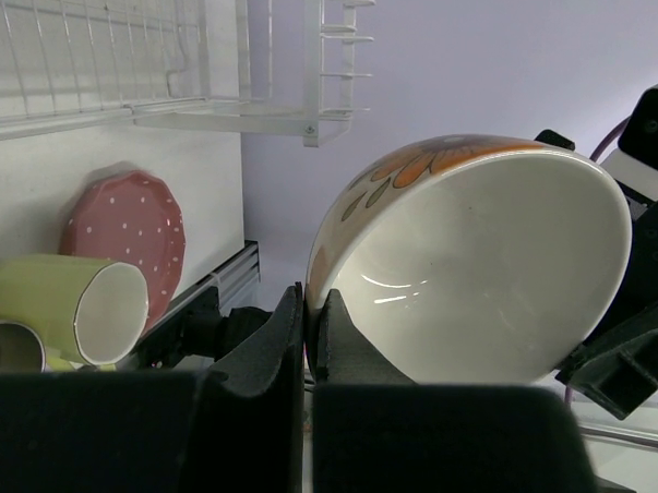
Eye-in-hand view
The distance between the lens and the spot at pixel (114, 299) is 14.3 inches.
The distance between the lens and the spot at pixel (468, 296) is 7.4 inches.
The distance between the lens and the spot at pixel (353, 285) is 6.7 inches.
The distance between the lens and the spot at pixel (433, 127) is 29.3 inches.
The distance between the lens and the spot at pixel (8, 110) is 13.9 inches.
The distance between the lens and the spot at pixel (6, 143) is 14.0 inches.
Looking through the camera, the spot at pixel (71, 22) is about 15.8 inches away.
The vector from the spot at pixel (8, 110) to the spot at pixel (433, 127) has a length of 23.8 inches.
